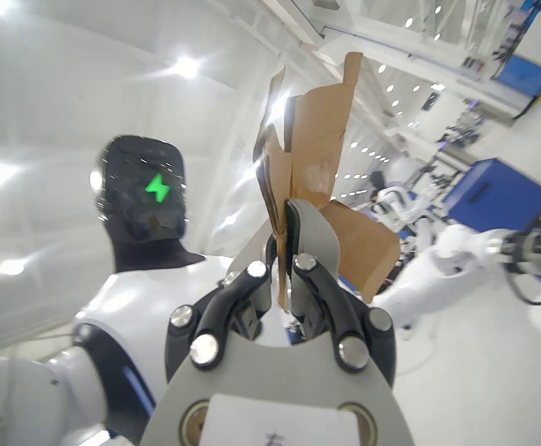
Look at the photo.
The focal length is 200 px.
pixel (116, 99) to pixel (102, 328) depth separation:
2.93 m.
pixel (373, 41) to pixel (91, 72) depth separation:
1.50 m.
pixel (134, 4) to pixel (177, 185) depth separation:
2.25 m.
distance from camera to pixel (383, 77):
5.39 m.
spatial distance pixel (91, 72) to pixel (116, 99):
0.47 m.
